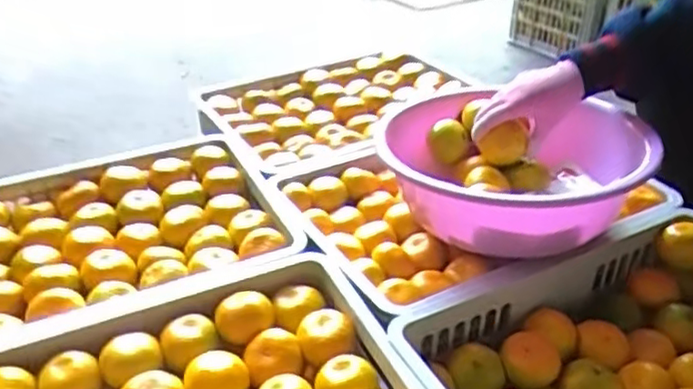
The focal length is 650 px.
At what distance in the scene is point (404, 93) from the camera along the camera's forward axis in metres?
1.458

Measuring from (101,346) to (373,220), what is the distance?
430mm

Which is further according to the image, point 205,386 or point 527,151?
point 527,151

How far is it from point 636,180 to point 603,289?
0.217 meters

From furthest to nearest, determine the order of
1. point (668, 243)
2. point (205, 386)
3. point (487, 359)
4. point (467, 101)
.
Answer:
point (467, 101)
point (668, 243)
point (487, 359)
point (205, 386)

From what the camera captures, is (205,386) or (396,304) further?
(396,304)

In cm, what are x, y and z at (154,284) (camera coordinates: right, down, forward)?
(-23.8, 11.2, 80.6)

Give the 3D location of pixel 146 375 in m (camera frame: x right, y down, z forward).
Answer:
(-0.214, 0.194, 0.697)

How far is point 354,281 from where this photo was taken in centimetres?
83.6

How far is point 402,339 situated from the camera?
28.05 inches

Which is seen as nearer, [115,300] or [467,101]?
[115,300]

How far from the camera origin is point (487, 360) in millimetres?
766

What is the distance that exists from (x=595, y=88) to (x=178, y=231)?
1.995 ft

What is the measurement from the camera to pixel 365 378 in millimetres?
686

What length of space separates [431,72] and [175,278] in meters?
0.920

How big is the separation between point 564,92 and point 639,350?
343 mm

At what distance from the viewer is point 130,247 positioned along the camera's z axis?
893mm

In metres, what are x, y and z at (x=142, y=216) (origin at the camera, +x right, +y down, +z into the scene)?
(-0.296, 0.032, 0.943)

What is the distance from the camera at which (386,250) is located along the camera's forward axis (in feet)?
2.891

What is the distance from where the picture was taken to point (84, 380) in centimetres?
68.7

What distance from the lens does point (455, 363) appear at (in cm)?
76.5

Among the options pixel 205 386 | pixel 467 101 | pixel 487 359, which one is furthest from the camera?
pixel 467 101

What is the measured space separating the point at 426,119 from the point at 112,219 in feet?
1.563
